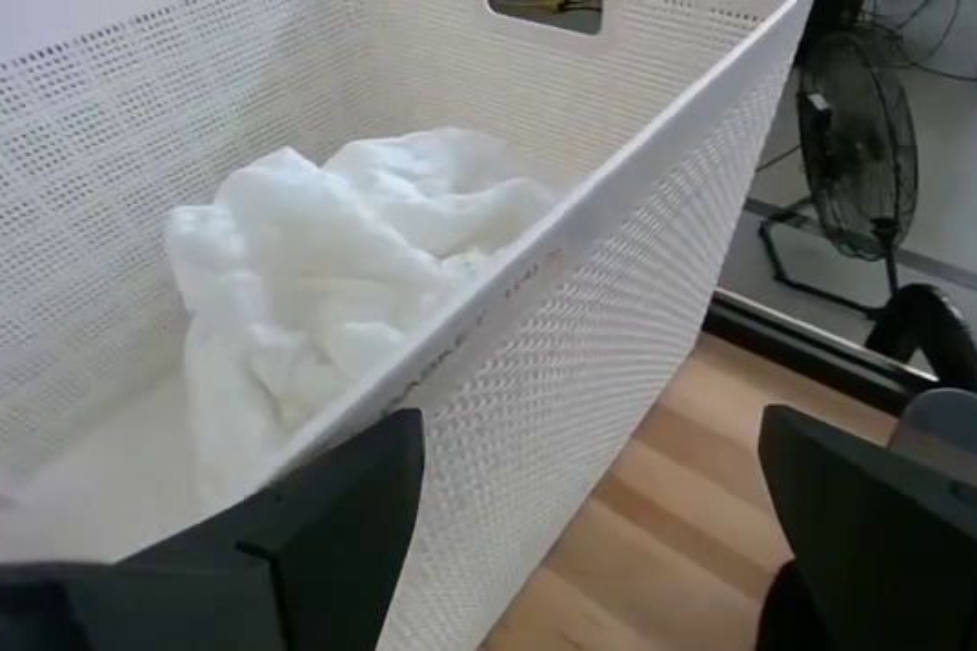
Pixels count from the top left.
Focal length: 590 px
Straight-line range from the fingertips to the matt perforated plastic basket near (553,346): 5.3cm.
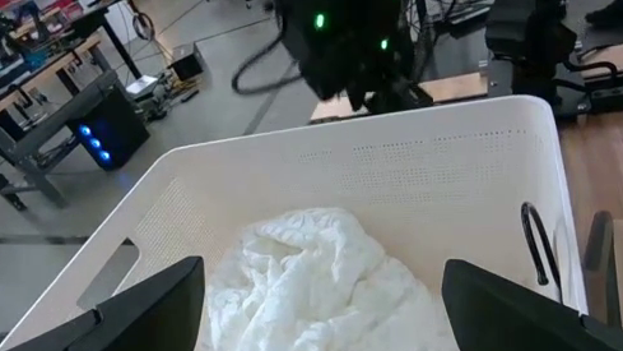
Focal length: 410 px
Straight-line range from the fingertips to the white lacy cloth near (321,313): 21.4cm.
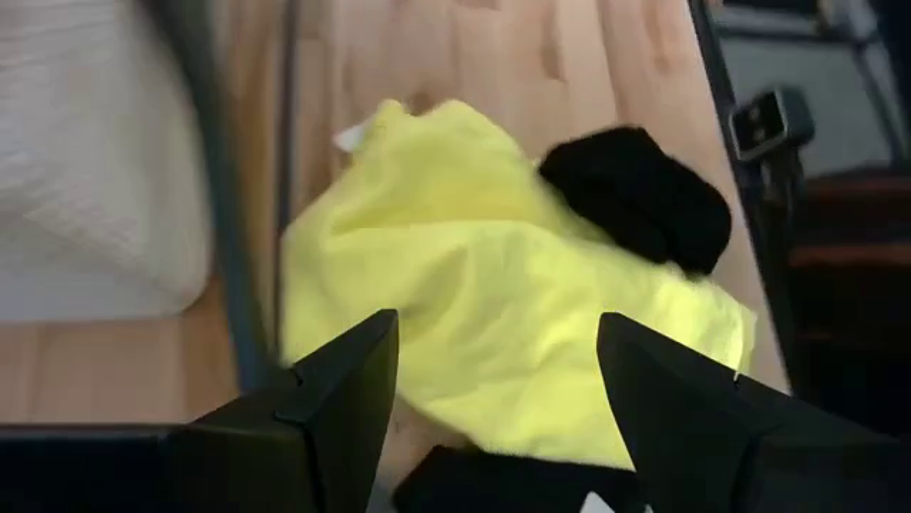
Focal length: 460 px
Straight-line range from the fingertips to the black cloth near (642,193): 20.4cm.
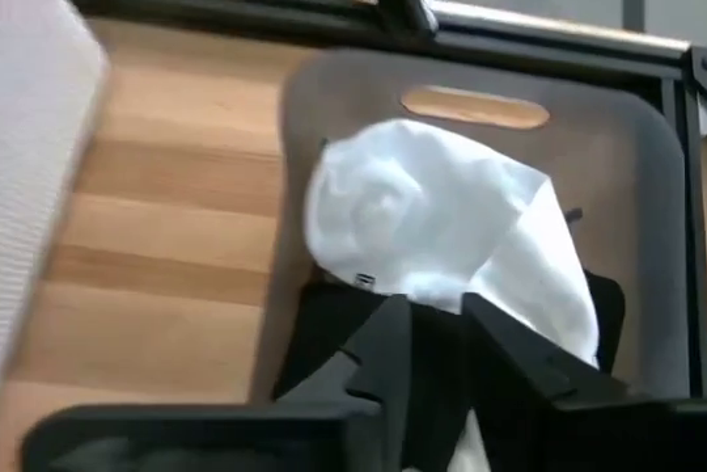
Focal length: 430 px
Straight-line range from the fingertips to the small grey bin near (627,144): 16.3cm.
